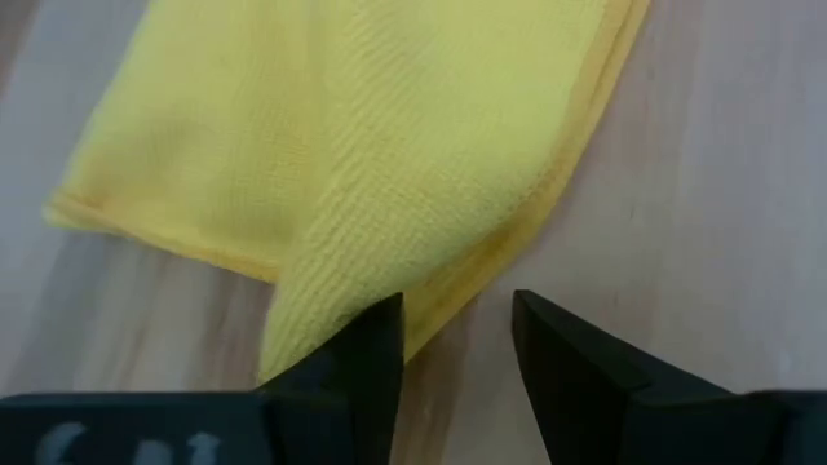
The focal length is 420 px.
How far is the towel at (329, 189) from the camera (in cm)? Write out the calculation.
Actual size ≈ 15.2 cm
Edges: (57, 189), (561, 189)
Size in the image = 561 − 57 = 504 px
Depth = focal length × actual size ÷ size in the image = 420 × 15.2 ÷ 504 = 12.7 cm
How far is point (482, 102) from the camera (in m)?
0.113
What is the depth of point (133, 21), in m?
0.141
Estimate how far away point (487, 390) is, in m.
0.105
